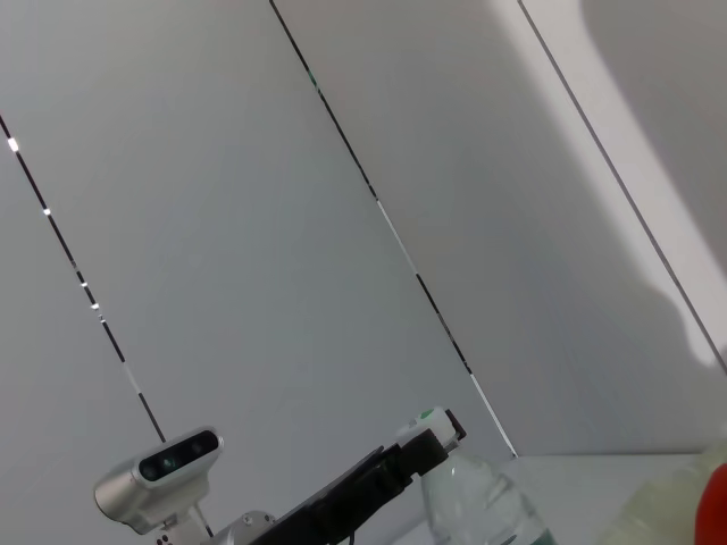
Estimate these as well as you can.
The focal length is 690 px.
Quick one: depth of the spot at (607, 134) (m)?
Roughly 0.620 m.
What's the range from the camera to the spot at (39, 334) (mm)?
I'd say 827 mm.
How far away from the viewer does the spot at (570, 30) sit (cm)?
60.3 cm from the camera.
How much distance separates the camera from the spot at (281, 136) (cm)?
Maybe 96.2 cm.
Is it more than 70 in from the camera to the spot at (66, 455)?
nope
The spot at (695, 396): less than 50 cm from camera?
nope
